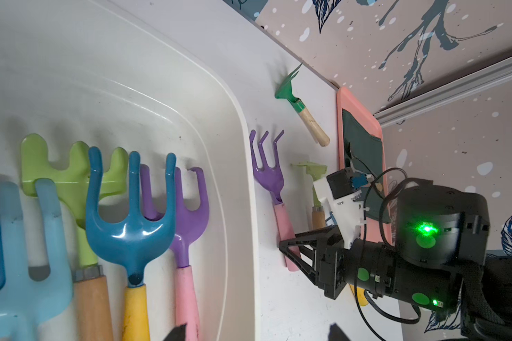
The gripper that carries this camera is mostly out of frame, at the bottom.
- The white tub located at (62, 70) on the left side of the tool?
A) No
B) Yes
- B) Yes
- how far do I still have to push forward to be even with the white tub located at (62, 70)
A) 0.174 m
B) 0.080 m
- A) 0.174 m
